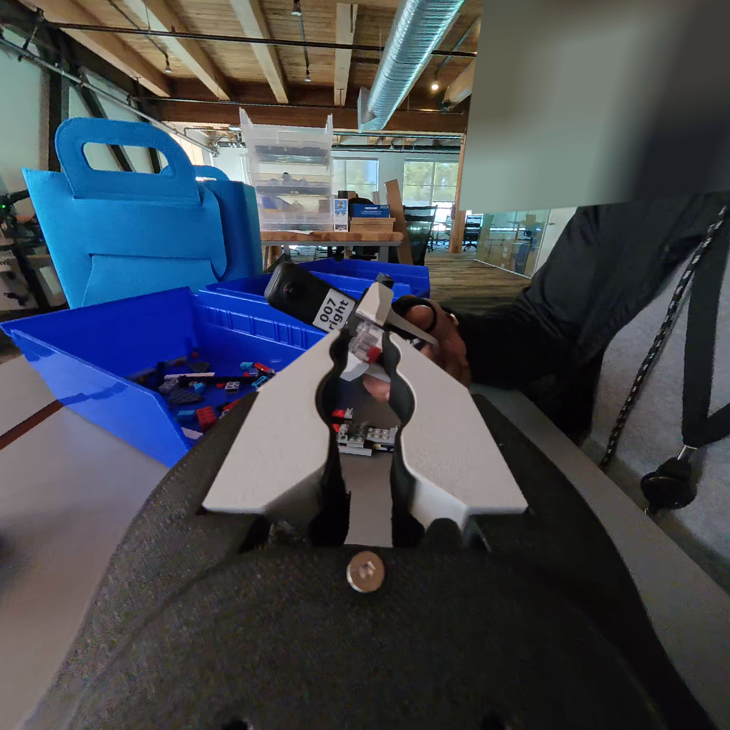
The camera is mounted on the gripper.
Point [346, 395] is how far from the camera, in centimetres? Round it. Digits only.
40

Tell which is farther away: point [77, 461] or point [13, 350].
point [13, 350]

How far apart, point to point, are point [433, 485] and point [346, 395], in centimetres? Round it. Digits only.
34

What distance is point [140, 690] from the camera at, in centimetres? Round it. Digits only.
4

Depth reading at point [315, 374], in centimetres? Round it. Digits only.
10

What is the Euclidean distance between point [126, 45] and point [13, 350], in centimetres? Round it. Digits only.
572

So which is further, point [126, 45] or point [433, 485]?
point [126, 45]

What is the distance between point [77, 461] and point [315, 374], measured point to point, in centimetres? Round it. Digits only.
33

